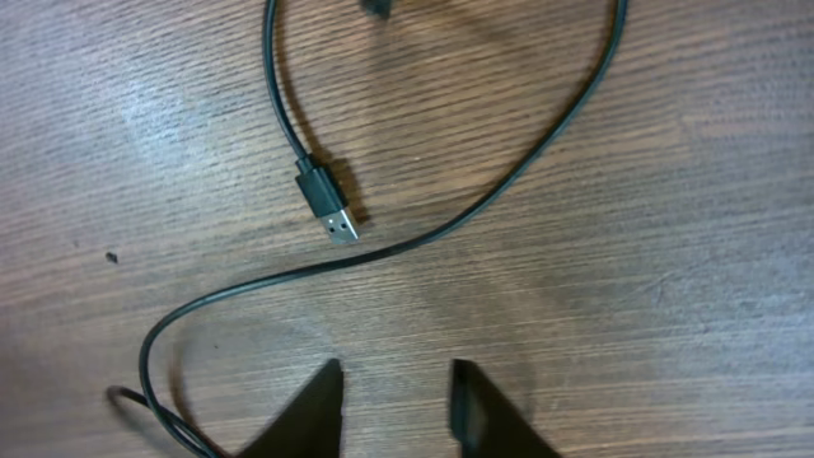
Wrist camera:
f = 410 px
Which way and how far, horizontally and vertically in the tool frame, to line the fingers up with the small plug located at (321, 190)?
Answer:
29 mm left, 23 mm up.
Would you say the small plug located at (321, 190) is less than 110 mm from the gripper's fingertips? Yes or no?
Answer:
Yes.
